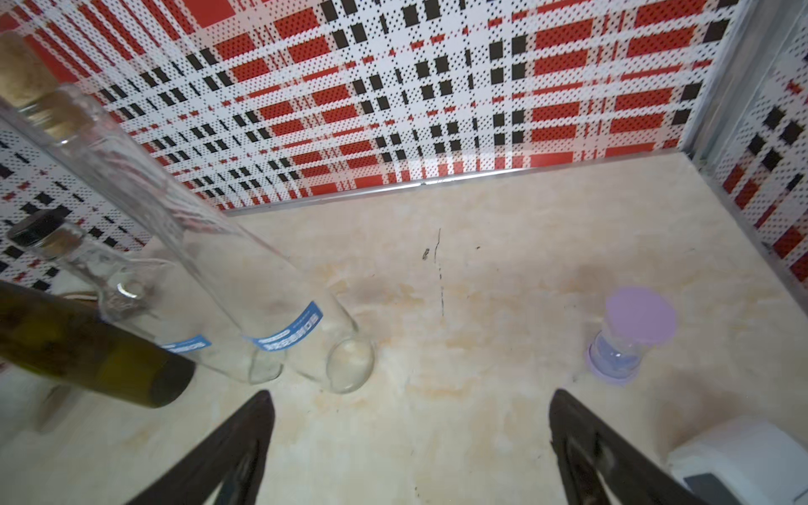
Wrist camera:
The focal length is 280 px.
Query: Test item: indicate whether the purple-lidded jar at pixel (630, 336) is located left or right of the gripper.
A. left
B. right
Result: B
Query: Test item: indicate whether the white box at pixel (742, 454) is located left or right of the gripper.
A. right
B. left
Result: A
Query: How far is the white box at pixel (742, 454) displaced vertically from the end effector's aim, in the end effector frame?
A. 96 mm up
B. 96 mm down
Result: B
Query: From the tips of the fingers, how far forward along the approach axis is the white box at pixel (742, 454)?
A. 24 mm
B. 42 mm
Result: B
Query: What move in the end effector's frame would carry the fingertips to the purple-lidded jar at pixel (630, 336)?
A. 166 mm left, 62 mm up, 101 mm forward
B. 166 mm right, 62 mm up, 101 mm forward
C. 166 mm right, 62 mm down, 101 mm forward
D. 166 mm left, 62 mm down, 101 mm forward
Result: C
